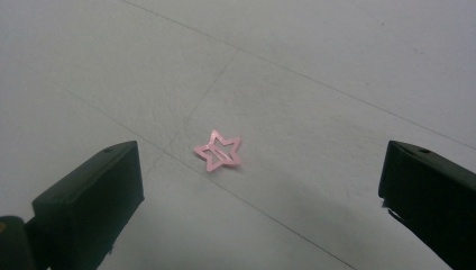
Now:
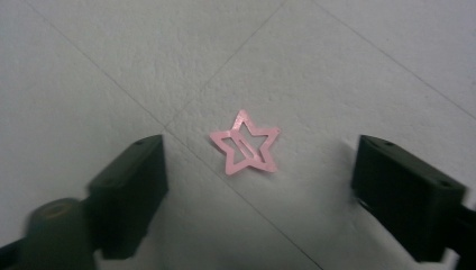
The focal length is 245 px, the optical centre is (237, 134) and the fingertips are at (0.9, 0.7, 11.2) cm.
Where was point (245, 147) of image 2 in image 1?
[219, 154]
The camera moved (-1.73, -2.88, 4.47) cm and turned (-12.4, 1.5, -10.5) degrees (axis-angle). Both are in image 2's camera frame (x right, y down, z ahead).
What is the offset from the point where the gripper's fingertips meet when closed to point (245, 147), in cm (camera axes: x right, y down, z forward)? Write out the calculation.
Match in image 1: (219, 154)
Lens distortion: small
Corrected for the turn = (219, 154) rotated by (12.4, -1.5, 10.5) degrees = (214, 97)
Disparity in y = 97 - 147 = -50 px
Pixels from centre = 97 - 134 = -37 px
Depth = (focal length * move down - pixels from centre * move ahead) / disparity = (245 * (-2.88) - (-37) * 4.47) / (-50) = (-705.6 - (-165.39)) / (-50) = -540.21 / (-50) = 10.8 cm
Right of the camera = (x - centre x) * depth / focal length = (245 - 237) * 10.8 / 245 = 0.4 cm
Down from the camera = (y - centre y) * depth / focal length = (147 - 134) * 10.8 / 245 = 0.6 cm
From the fingertips = (right, down, depth) - fingertips = (0.4, 0.6, 10.8) - (0.9, 0.7, 11.2) = (-0.5, -0.1, -0.4) cm
Between the fingers? yes
